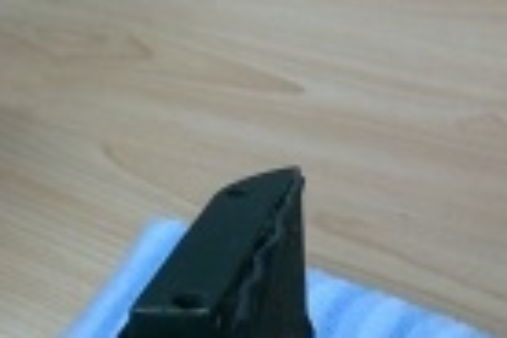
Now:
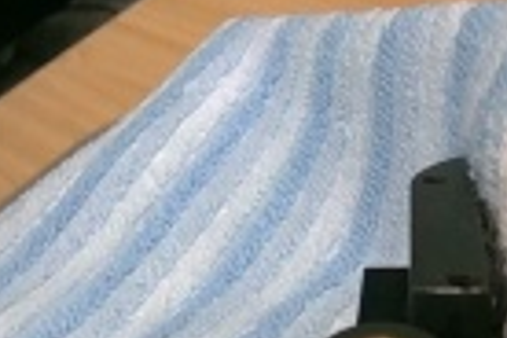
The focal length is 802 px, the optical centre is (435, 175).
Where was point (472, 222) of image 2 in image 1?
on the gripper
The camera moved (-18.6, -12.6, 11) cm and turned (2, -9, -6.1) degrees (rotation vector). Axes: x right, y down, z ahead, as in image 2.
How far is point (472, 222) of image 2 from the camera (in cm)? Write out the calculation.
Same point in image 1: it moves with the camera, so can't triangulate
Depth by eye ≈ 9.4 cm
